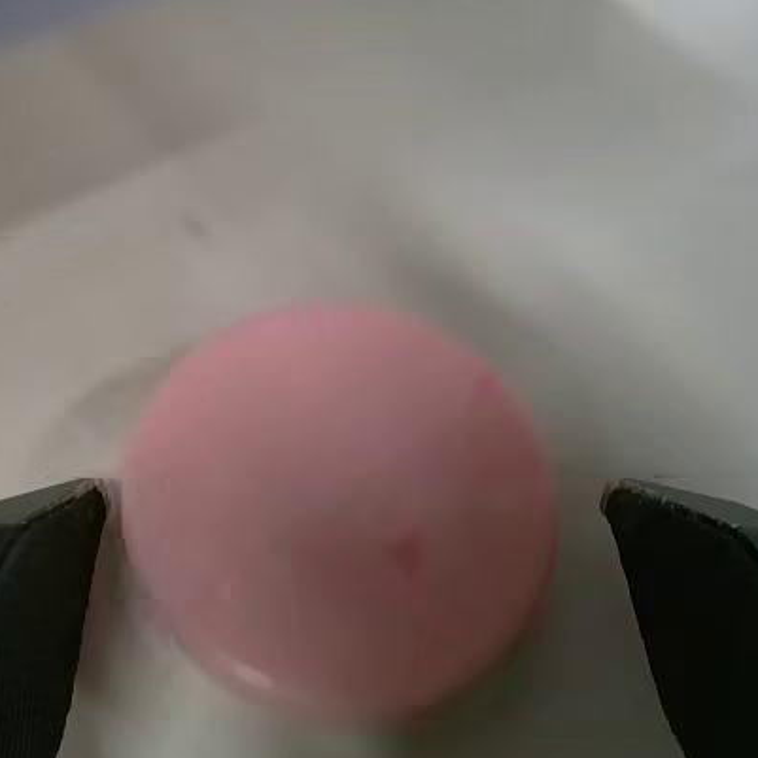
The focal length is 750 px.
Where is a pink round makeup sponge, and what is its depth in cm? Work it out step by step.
Location: (339, 505)
Endpoints: (187, 357), (493, 663)
Size in the image = √((493 − 187)² + (663 − 357)²) = 433 px
Actual size ≈ 5.4 cm
Depth = focal length × actual size ÷ size in the image = 750 × 5.4 ÷ 433 = 9.4 cm
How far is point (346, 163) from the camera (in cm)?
13.2
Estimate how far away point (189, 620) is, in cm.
8.6
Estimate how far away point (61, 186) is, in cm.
12.5
